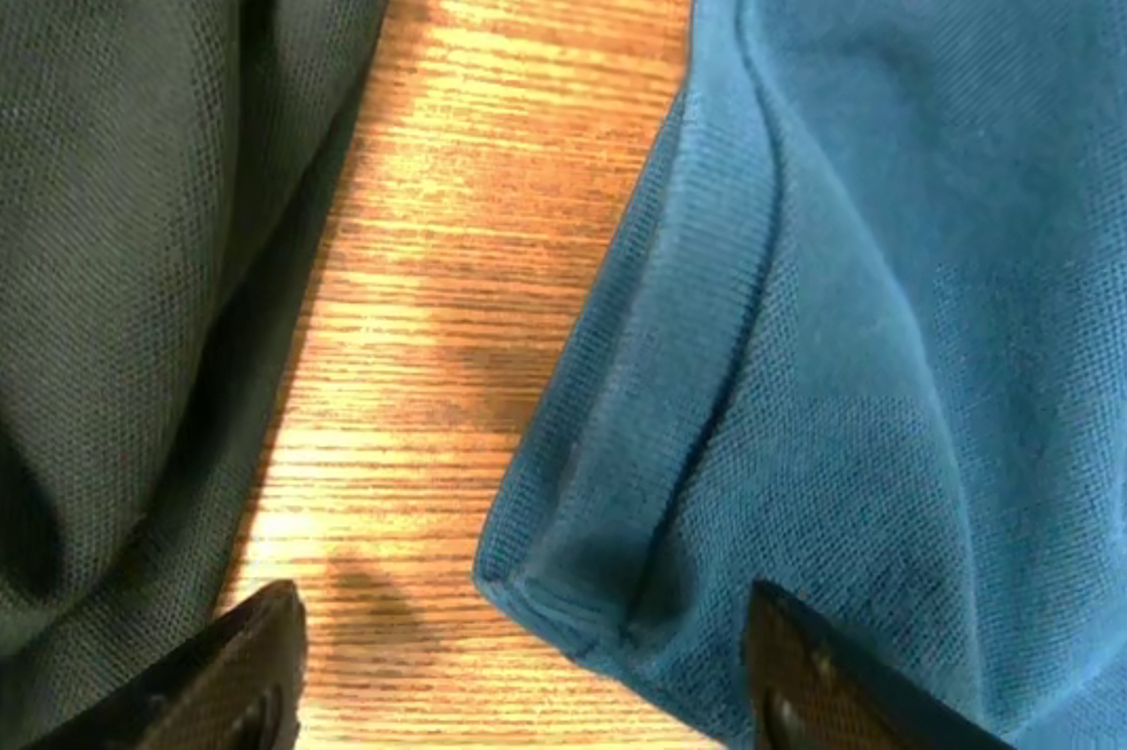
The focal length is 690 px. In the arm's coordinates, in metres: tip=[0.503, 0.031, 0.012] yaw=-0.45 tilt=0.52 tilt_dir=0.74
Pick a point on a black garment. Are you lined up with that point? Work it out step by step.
Black garment: pixel (104, 131)
Going straight down, the gripper lands at: (510, 592)
Error right in the image ≈ -0.052 m
Error up in the image ≈ 0.061 m
Image right, in the arm's axes = (cos(yaw), sin(yaw)) = (cos(-0.45), sin(-0.45)) = (0.900, -0.435)
Image up, in the arm's axes = (-sin(yaw), cos(yaw)) = (0.435, 0.900)
Move = error right × image right + error up × image up = -0.052 × (0.900, -0.435) + 0.061 × (0.435, 0.900) = (-0.020, 0.078) m
Goal = tip + move = (0.503, 0.031) + (-0.020, 0.078) = (0.483, 0.109) m
Distance to move = √((-0.020)² + 0.078²) = 0.081 m
Lined up (within 0.02 m)? 0.081 ≥ 0.02, so no
